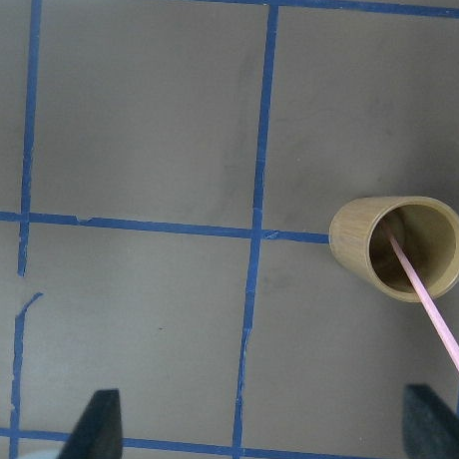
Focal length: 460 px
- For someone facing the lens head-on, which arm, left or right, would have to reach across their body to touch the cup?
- Right
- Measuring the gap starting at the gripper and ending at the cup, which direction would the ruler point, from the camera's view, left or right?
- Right
